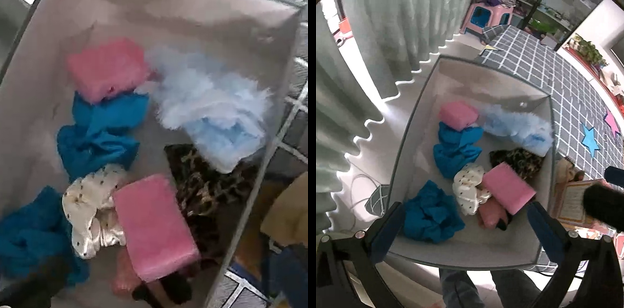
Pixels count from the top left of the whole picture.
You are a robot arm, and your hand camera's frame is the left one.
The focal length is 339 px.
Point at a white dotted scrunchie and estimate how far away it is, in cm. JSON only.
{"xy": [88, 212], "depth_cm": 24.9}
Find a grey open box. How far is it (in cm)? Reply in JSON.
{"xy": [3, 102], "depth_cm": 25.6}
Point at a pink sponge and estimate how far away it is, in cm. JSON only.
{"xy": [154, 229], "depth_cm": 22.1}
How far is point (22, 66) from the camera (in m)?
0.262
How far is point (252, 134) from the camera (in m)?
0.190
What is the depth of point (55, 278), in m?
0.143
